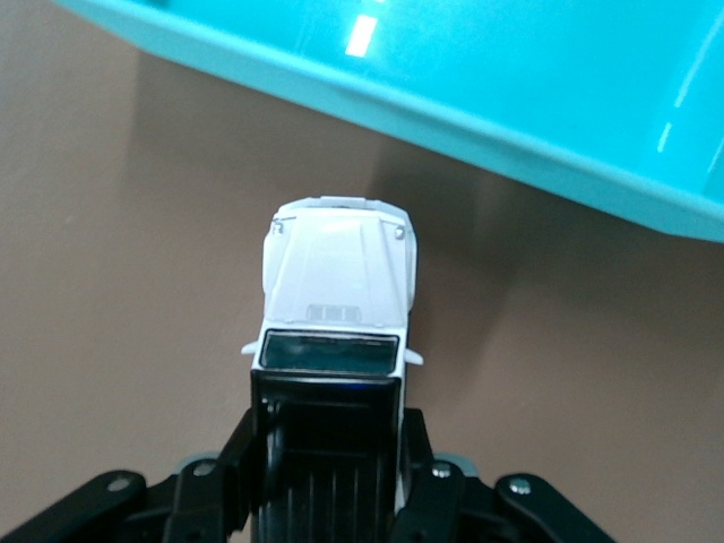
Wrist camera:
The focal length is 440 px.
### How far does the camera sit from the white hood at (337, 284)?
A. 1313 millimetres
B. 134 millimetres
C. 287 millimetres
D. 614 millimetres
B

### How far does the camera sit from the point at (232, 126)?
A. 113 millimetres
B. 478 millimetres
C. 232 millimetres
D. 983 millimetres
C

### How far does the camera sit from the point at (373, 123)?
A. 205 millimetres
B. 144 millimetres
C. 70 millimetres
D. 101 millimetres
A

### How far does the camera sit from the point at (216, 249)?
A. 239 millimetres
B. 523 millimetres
A

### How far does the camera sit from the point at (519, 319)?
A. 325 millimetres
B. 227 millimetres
B

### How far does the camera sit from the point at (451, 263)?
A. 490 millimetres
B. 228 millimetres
B

